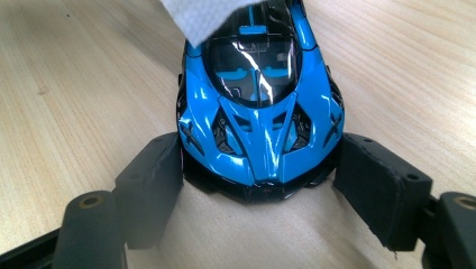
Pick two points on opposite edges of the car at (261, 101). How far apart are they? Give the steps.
Physical size ≈ 6.0 cm
Opposite edges: (176, 113), (339, 91)
Apparent size = √((339 - 176)² + (113 - 91)²) = 164 px
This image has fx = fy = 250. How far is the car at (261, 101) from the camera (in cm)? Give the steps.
Distance from the camera = focal length · physical size / apparent size = 250 · 6.0 / 164 = 9.1 cm
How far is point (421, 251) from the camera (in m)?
0.08
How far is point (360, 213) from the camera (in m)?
0.08
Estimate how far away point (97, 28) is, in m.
0.16
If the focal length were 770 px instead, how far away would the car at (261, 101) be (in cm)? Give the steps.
Distance from the camera = focal length · physical size / apparent size = 770 · 6.0 / 164 = 28.2 cm
